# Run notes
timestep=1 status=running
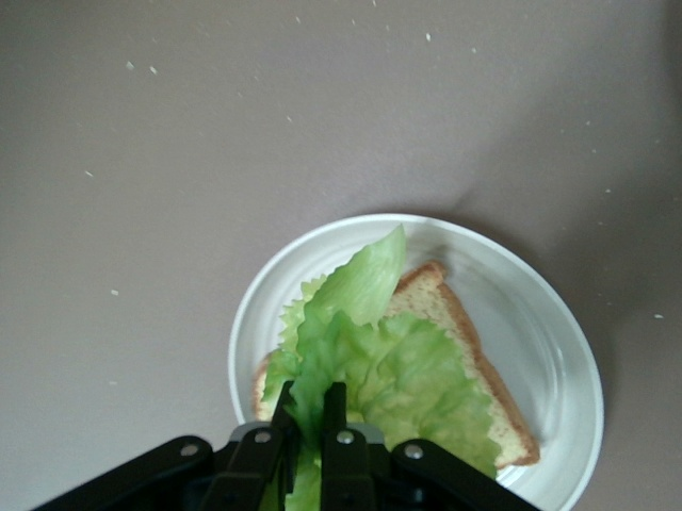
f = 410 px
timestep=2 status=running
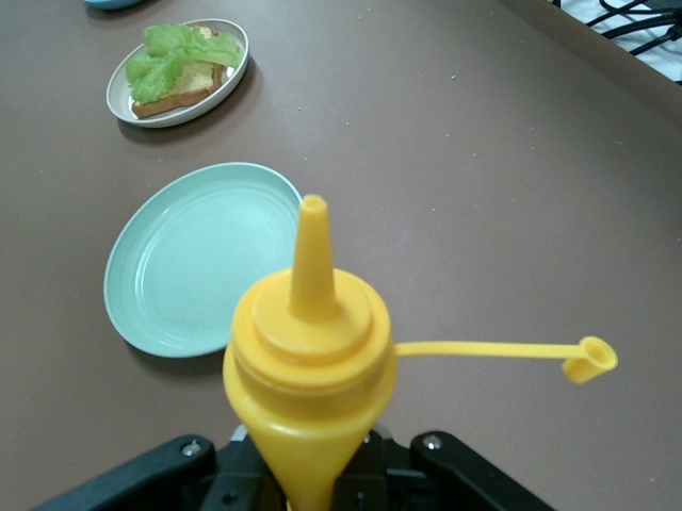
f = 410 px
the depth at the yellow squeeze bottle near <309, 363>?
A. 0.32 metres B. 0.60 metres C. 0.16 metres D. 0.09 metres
D
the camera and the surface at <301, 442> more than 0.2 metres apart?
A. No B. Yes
A
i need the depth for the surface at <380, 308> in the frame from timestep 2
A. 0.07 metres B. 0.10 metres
B
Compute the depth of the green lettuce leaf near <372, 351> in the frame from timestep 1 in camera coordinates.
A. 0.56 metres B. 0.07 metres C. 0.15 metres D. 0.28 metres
C
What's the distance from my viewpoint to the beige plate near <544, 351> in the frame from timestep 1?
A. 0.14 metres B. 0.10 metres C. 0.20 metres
C
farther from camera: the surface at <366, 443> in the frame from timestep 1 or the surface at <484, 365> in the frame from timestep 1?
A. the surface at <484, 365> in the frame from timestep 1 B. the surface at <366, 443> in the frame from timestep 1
A
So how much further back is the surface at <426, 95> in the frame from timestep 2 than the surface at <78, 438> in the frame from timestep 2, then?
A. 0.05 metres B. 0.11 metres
B
